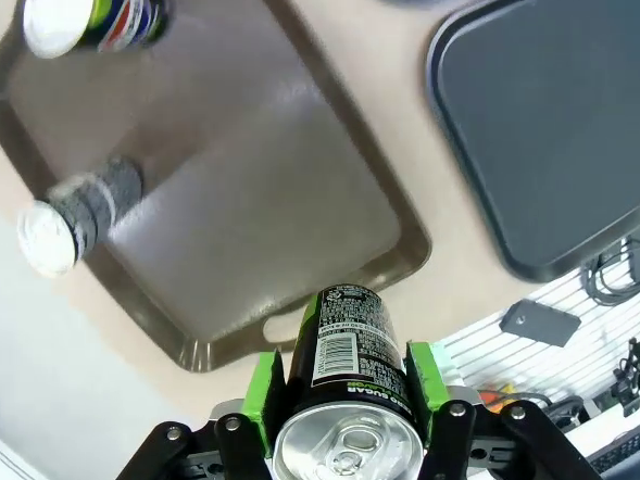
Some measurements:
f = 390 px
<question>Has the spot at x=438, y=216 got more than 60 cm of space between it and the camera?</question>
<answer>No</answer>
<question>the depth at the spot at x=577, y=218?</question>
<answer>Its depth is about 0.327 m.</answer>
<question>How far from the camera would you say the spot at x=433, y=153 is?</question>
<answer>0.308 m.</answer>
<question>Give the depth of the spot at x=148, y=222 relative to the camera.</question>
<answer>Estimated at 0.337 m.</answer>
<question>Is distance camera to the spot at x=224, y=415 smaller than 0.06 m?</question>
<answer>No</answer>
